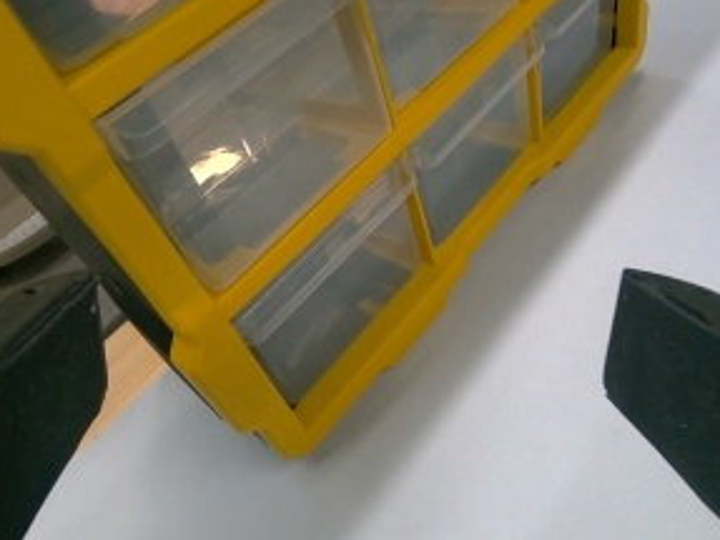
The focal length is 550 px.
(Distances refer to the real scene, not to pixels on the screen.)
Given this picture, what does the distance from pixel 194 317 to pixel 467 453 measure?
0.151m

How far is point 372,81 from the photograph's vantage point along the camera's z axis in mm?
239

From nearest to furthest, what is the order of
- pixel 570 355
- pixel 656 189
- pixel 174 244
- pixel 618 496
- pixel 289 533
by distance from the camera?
pixel 174 244 < pixel 618 496 < pixel 289 533 < pixel 570 355 < pixel 656 189

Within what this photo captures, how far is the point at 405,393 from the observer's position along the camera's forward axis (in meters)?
0.299

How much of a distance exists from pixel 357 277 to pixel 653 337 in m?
0.203

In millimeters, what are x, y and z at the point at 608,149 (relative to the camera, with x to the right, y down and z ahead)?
(166, -82, 387)

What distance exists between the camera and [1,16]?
12.1cm

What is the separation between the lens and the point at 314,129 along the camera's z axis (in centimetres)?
22.3

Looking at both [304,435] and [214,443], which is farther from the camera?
[214,443]

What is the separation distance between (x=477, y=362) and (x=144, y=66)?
22.2cm

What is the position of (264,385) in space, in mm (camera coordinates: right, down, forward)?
(-42, 50, 234)

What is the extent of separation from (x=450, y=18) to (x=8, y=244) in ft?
5.763

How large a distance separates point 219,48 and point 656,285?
0.476 ft

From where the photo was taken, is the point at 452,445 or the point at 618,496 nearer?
the point at 618,496

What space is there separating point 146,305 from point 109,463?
171 millimetres

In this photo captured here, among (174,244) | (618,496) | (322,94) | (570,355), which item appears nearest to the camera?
(174,244)

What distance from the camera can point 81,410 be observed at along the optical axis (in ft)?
0.261

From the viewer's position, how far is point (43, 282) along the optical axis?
80 millimetres

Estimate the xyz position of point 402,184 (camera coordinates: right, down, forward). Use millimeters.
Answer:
(20, -41, 266)

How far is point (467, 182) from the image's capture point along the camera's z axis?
1.096 feet

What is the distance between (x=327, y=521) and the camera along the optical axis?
0.263 m

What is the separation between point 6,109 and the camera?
12.8 centimetres
